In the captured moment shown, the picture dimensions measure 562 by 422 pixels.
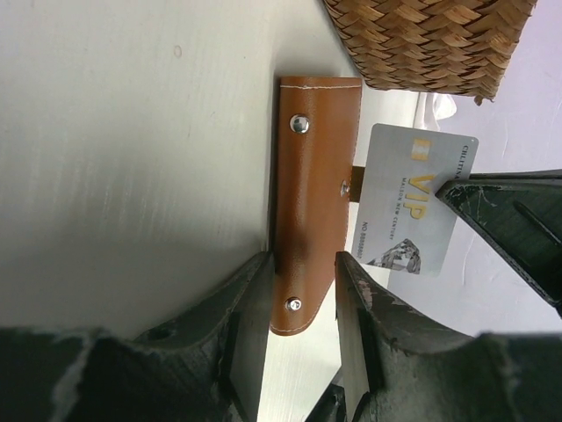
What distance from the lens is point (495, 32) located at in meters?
0.142

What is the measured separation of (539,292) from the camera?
0.182 metres

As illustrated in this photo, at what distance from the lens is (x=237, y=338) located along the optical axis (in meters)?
0.082

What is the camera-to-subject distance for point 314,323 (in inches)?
9.47

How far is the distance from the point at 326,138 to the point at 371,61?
79 millimetres

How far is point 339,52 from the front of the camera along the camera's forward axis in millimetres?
188

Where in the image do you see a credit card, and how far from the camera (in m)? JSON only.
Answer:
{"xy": [414, 198], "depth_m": 0.204}

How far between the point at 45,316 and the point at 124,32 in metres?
0.053

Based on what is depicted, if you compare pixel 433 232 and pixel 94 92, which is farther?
pixel 433 232

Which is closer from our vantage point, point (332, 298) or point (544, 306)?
point (332, 298)

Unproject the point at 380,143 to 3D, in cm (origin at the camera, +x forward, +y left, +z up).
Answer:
(19.7, -5.3, 3.5)

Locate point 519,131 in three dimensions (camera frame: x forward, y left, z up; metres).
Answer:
(0.680, -0.447, 0.149)

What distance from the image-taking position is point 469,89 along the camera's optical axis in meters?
0.213

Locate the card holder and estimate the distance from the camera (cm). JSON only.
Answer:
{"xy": [314, 176], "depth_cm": 14.4}

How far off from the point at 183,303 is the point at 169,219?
26 mm

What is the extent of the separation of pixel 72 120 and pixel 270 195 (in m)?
0.085

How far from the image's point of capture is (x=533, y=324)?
65.8 cm

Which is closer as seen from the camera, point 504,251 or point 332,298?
point 504,251

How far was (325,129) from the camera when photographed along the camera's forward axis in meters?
0.142
